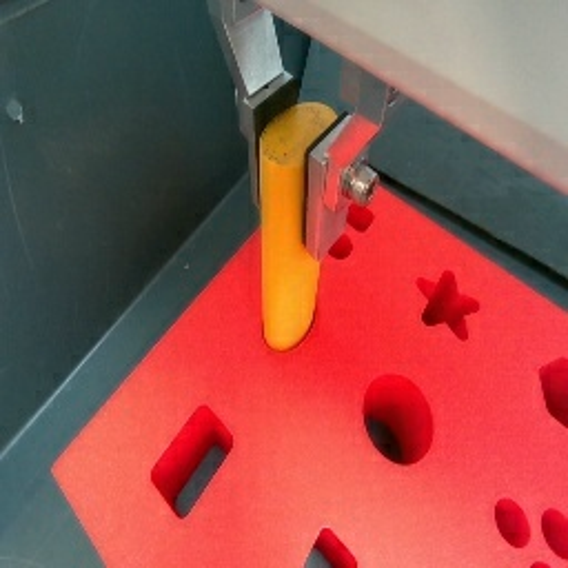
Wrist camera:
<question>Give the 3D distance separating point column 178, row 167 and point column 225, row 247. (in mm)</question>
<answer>approximately 59 millimeters</answer>
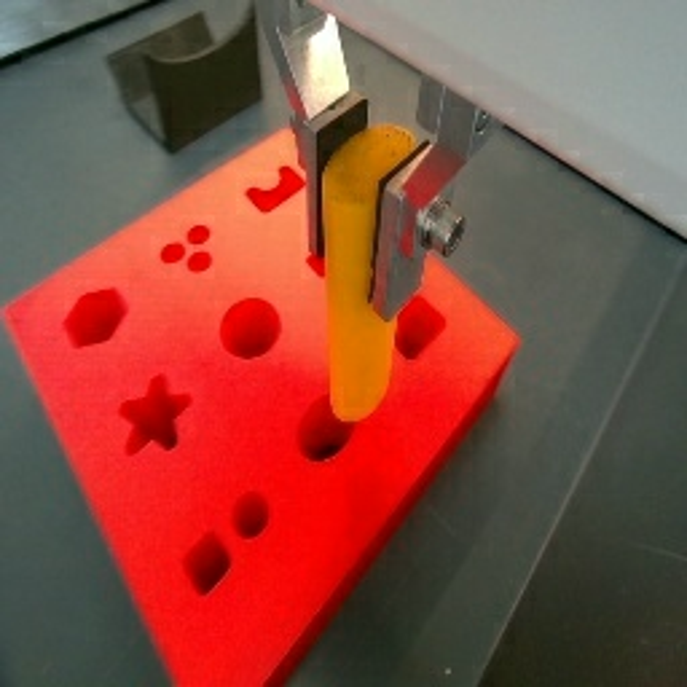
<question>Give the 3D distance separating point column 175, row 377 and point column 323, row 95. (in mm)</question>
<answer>approximately 159 millimeters</answer>
